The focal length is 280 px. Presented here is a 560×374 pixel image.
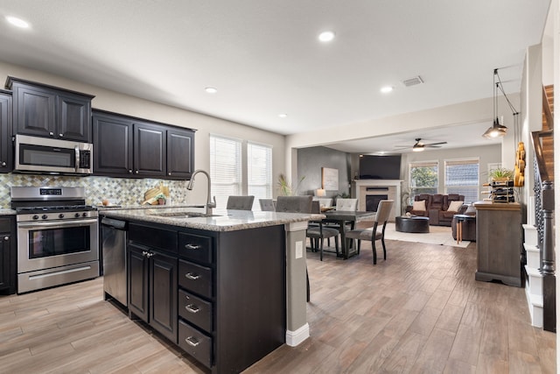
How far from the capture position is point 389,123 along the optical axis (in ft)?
18.7

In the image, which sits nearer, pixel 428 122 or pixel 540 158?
pixel 540 158

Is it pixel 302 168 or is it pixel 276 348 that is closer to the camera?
pixel 276 348

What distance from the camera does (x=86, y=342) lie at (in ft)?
6.91

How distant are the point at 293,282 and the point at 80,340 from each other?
1.69 meters

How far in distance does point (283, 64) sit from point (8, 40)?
2896 mm

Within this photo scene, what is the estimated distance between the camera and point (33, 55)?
10.4 feet

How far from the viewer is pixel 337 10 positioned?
2.43 metres

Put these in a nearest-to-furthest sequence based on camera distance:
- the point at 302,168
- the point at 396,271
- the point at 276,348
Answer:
the point at 276,348 → the point at 396,271 → the point at 302,168

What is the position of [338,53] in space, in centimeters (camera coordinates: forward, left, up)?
(319, -66, 152)

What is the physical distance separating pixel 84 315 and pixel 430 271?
161 inches

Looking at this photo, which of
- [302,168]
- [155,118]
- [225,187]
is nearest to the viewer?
[155,118]

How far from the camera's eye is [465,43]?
2.96 meters

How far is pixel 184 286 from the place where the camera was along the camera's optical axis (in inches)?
72.7

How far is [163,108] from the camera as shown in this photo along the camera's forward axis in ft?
16.3

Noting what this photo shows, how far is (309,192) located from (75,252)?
6192mm

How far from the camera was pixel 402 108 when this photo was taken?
5.18 m

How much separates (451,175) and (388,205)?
7.34 m

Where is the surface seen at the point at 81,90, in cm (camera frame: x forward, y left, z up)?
(395, 281, 136)

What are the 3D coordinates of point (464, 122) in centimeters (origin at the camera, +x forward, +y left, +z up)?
(491, -324, 114)

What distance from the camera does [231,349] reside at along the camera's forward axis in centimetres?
169

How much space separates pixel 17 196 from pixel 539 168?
541 centimetres

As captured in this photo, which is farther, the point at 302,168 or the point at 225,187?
the point at 302,168
